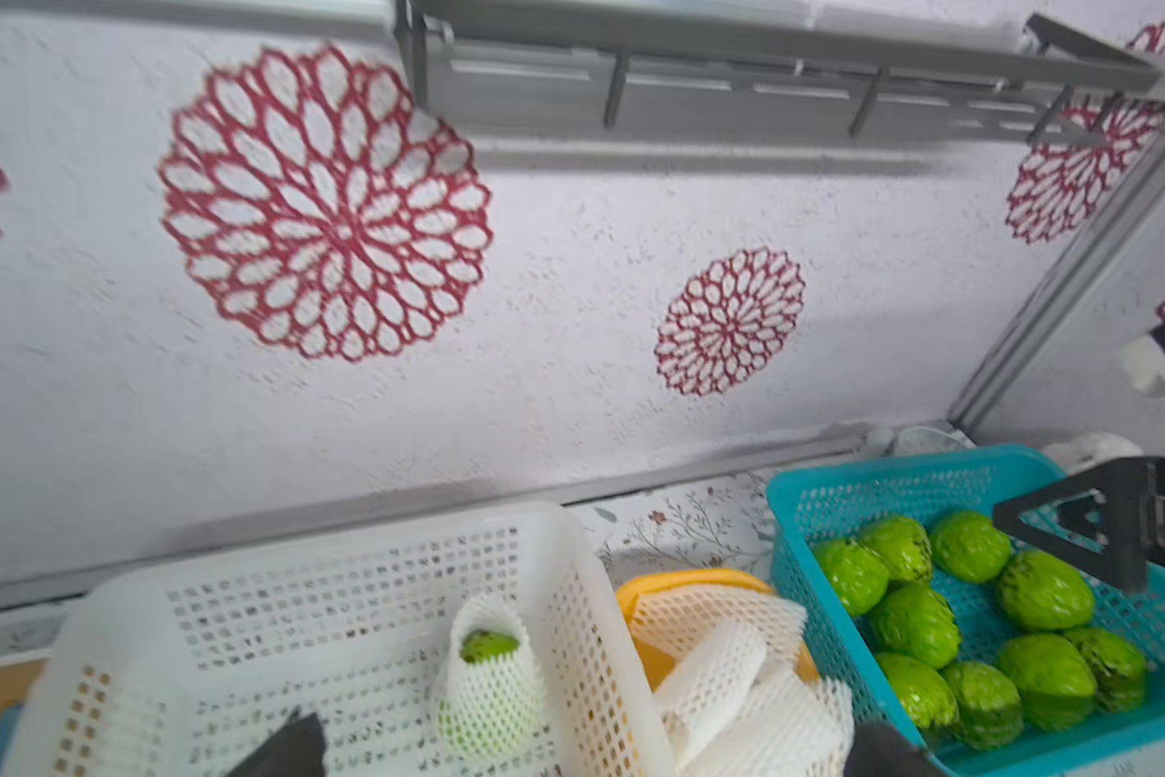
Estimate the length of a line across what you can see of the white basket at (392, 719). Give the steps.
Real size ≈ 35.7 cm
Opposite edges: (21, 724), (656, 717)
Size in the image = √((656 − 21)² + (724 − 717)²) = 635 px
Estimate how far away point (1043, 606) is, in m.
0.52
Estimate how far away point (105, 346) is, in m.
0.38
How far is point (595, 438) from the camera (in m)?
0.60
